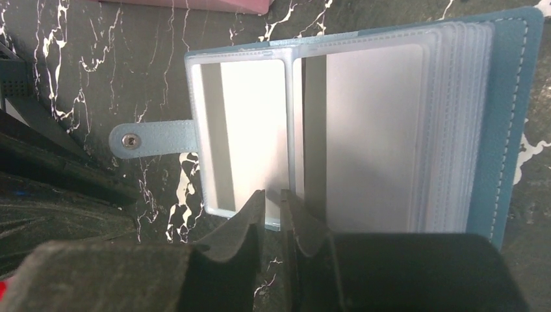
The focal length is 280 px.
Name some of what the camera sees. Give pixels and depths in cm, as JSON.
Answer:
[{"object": "open blue hinged case", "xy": [514, 97], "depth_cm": 9.1}]

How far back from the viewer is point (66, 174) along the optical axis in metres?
0.124

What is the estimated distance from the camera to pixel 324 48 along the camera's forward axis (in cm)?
11.1

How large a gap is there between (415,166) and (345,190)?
0.030 metres

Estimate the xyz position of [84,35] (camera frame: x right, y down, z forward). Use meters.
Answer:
(-0.162, -0.105, 0.236)

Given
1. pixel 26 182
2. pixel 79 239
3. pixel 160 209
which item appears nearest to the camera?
pixel 26 182

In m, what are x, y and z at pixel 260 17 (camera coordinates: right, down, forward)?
(-0.008, -0.072, 0.143)

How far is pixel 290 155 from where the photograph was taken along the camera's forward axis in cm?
13.3

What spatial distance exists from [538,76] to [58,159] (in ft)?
0.617

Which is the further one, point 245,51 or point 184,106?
point 184,106

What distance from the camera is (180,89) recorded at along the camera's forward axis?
187mm

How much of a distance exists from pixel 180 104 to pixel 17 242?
4.38 inches

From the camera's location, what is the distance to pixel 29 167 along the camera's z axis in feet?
0.380

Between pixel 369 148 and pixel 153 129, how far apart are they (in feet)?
0.434

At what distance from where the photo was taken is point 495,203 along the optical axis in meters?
0.098

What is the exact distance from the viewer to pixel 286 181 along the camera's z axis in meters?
0.139

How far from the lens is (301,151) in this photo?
0.128m

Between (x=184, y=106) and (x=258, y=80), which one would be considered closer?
(x=258, y=80)
